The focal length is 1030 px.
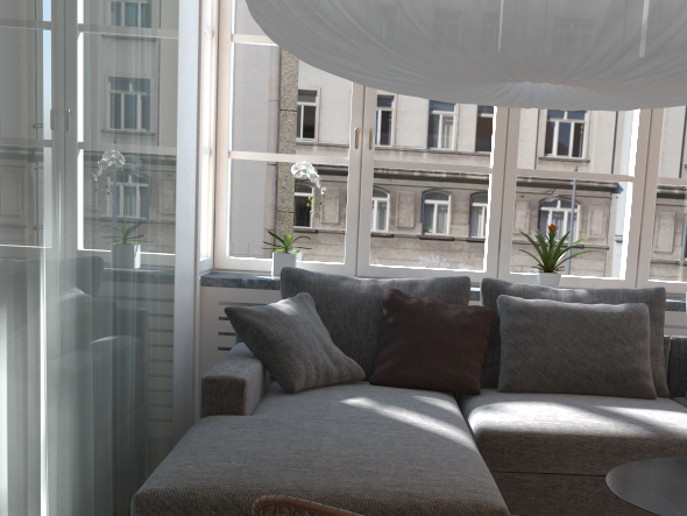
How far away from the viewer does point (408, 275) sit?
5.04m

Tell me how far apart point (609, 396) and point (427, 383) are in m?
0.76

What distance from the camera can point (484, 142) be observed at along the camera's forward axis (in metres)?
59.3

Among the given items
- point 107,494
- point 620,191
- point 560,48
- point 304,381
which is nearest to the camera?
point 560,48

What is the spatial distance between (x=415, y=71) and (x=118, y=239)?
3.87 ft

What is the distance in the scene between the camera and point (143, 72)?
11.5ft

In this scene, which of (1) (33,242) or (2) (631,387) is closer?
(1) (33,242)

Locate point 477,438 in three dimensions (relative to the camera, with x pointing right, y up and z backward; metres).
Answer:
(0.47, -0.63, -3.55)

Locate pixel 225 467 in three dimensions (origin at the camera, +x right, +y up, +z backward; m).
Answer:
(-0.32, -0.56, -2.76)

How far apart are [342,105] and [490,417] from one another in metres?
59.0

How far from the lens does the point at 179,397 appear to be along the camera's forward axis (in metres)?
4.29

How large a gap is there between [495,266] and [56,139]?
2850 mm

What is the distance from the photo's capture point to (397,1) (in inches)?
84.1

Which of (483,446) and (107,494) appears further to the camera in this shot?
(483,446)

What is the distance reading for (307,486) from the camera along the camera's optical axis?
2634 mm

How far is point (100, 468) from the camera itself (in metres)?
3.03

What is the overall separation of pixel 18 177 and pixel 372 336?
2230 millimetres

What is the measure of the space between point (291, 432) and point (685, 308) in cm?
233

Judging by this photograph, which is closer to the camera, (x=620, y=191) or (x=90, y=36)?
(x=90, y=36)

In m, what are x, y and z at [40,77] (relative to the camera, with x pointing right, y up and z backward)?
(-0.68, 0.40, -2.45)

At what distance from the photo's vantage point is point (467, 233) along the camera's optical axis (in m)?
59.5

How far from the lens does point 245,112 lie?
205ft

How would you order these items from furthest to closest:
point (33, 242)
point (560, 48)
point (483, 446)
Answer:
point (483, 446) > point (33, 242) > point (560, 48)
